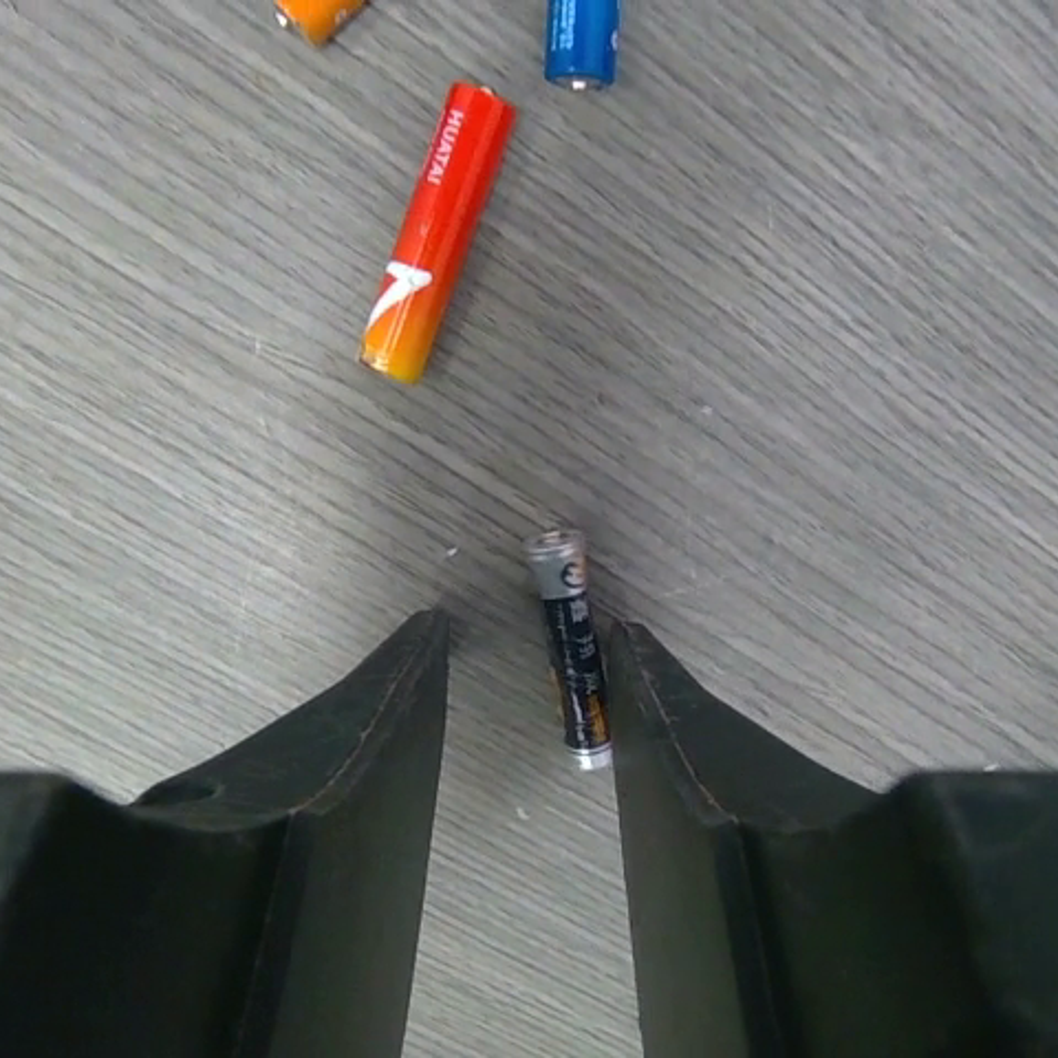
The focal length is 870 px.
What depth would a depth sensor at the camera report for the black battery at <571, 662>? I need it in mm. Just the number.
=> 149
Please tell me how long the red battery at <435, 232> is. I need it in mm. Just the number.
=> 43
